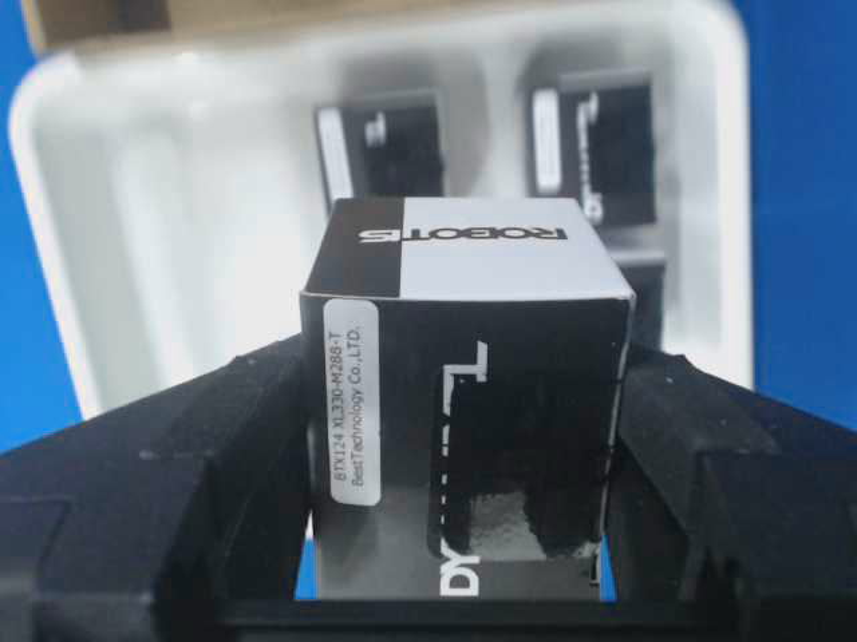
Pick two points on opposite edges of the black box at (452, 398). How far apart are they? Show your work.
Real size ≈ 4.4 cm
Edge pixels: (309, 398), (617, 398)
Size in the image = 617 - 309 = 308 px
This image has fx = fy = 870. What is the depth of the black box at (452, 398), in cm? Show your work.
Depth = focal length × real size / size in the image = 870 × 4.4 / 308 = 12.4 cm
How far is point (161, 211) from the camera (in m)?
0.397
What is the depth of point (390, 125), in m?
0.327
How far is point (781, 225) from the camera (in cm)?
38.8
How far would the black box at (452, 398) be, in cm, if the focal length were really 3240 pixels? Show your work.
Depth = focal length × real size / size in the image = 3240 × 4.4 / 308 = 46.3 cm
